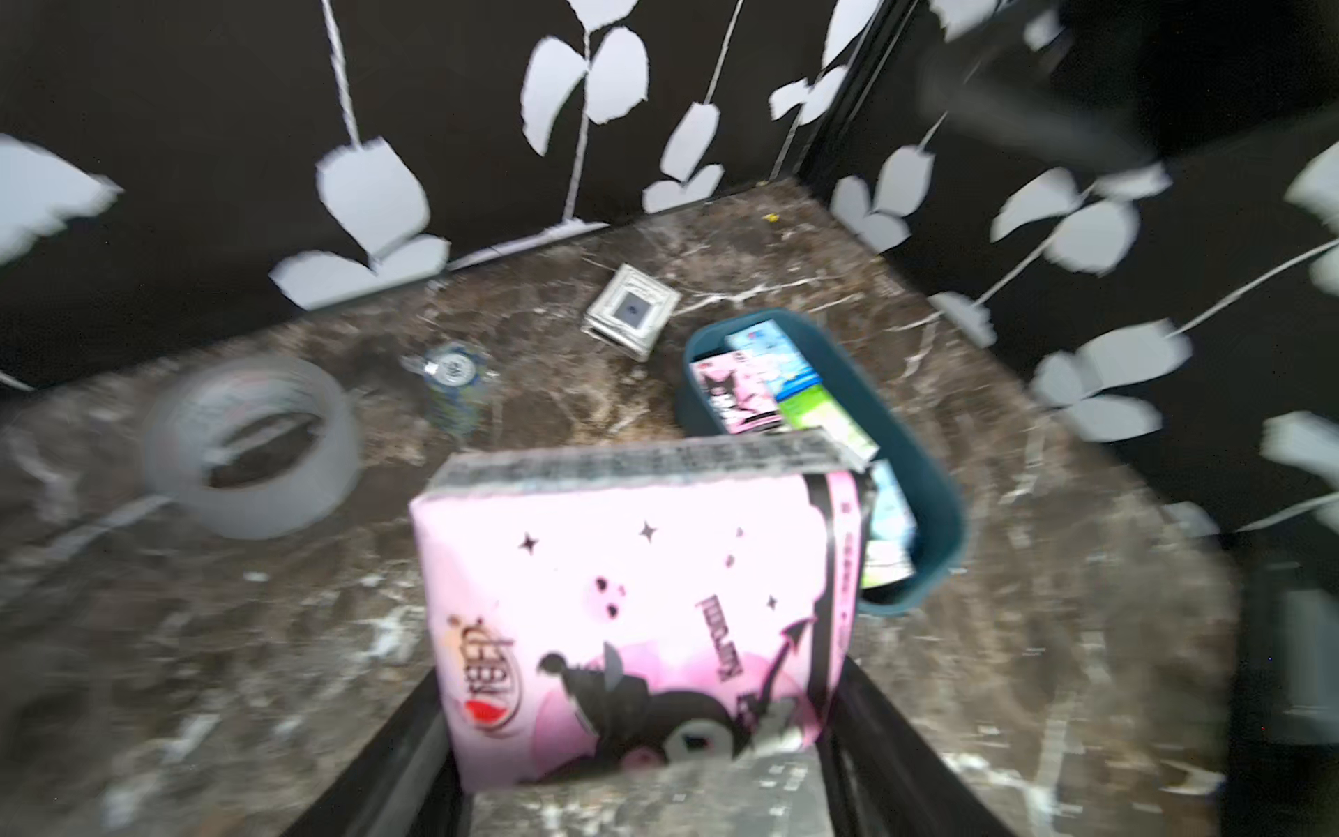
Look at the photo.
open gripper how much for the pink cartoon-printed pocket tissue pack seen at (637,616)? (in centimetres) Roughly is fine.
6 centimetres.

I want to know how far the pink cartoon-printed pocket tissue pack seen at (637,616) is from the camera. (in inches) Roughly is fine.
3 inches.

